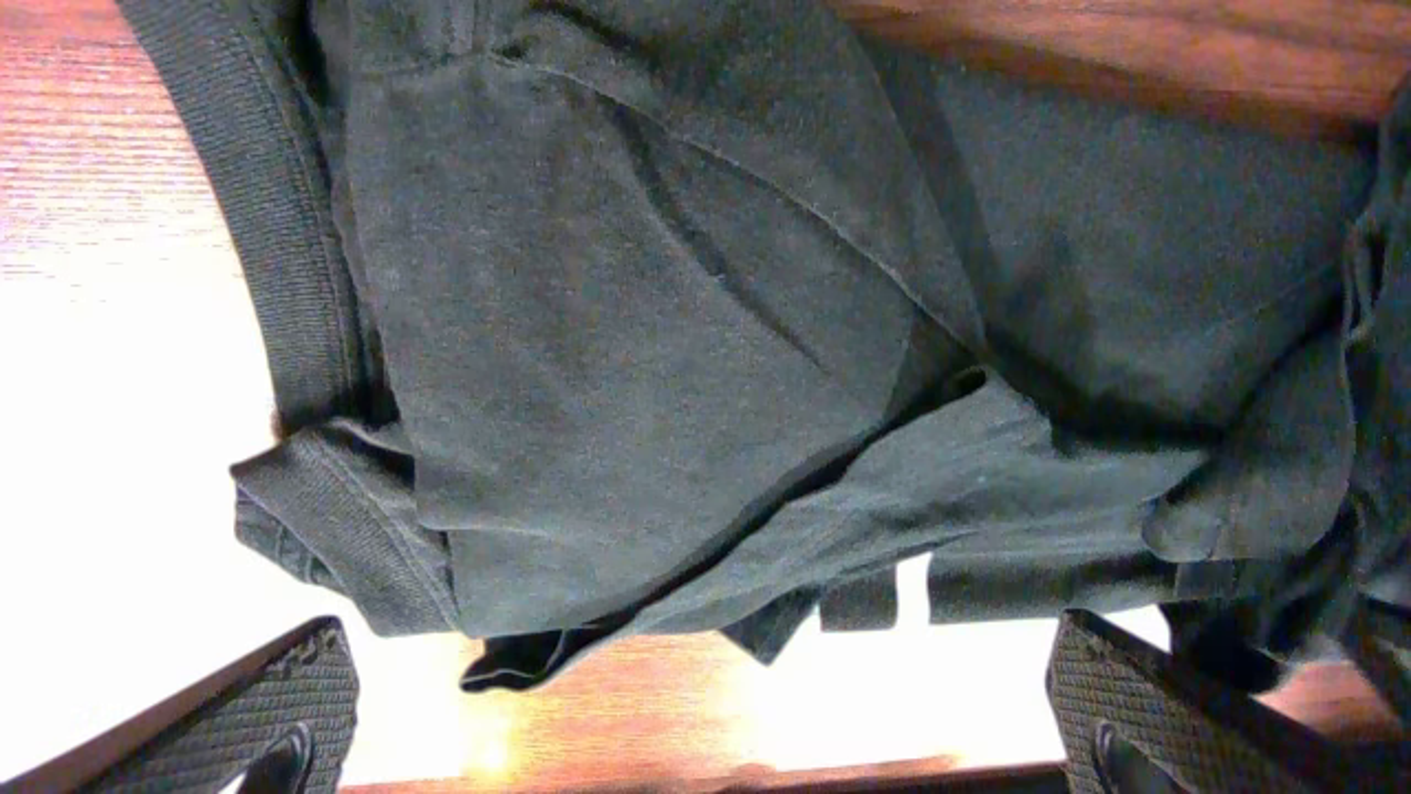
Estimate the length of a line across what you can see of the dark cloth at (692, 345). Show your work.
Actual span ≈ 28.4 cm
Edge pixels: (267, 345), (1343, 345)
Apparent span = 1343 − 267 = 1076 px
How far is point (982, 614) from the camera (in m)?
0.255
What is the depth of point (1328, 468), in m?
0.195
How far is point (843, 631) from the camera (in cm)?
25.3
